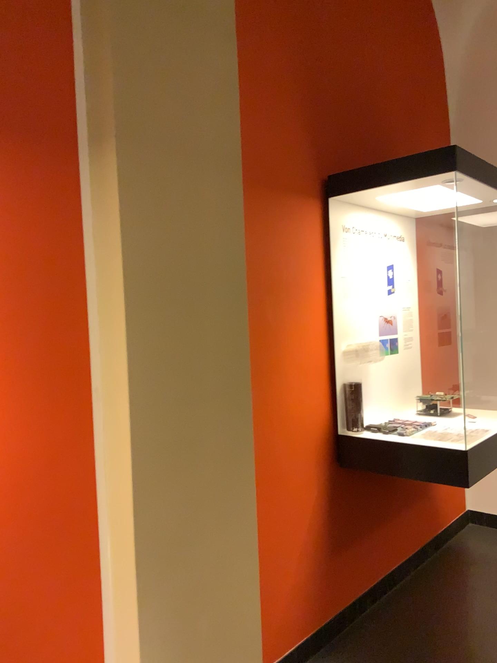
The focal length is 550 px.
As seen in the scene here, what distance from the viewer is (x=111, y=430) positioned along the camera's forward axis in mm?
1586

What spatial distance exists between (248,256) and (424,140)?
185cm

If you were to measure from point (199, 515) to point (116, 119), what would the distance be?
122 centimetres

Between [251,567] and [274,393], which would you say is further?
[274,393]

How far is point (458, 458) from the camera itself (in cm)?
219

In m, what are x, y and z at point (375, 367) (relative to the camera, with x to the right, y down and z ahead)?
(0.65, 0.22, 2.80)

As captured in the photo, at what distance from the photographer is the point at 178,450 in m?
1.69

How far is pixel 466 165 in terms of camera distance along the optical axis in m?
2.19

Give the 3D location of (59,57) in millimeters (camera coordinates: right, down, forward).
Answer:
(-523, -743, 1538)

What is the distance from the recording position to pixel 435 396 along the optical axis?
9.53 ft

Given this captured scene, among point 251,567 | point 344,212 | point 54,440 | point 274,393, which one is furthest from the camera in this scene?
point 344,212

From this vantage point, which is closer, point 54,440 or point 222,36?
point 54,440

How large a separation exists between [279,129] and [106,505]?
1.59 metres

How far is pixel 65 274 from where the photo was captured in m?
1.54

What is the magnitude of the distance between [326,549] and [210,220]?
61.6 inches

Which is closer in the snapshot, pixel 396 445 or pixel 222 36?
pixel 222 36

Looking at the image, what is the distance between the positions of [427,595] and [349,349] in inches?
51.8

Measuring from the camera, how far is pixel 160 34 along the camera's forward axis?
64.8 inches

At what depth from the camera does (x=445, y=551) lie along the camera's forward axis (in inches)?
127

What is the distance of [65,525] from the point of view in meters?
1.52

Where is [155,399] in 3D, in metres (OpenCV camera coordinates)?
(-0.27, 0.22, 1.61)

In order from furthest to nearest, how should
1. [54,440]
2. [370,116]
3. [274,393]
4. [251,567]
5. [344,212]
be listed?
[370,116]
[344,212]
[274,393]
[251,567]
[54,440]

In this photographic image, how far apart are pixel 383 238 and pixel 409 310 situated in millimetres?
491
